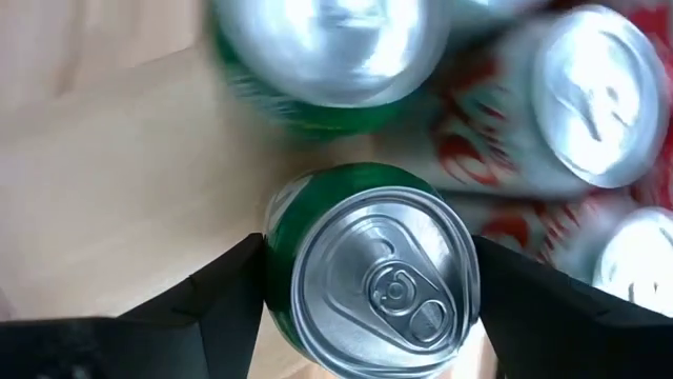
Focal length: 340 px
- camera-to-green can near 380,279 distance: 8.4 cm
